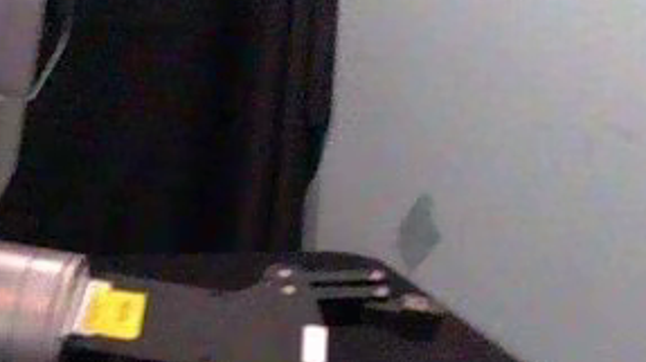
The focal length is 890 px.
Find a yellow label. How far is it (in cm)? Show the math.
Location: (115, 311)
Edge pixels: (86, 306), (143, 318)
Span in pixels = √((143 − 86)² + (318 − 306)²) = 58 px
True span ≈ 2.3 cm
Distance = focal length × true span / span in pixels = 890 × 2.3 / 58 = 35.3 cm
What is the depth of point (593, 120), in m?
0.59
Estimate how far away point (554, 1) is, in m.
0.61
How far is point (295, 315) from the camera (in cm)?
35.1
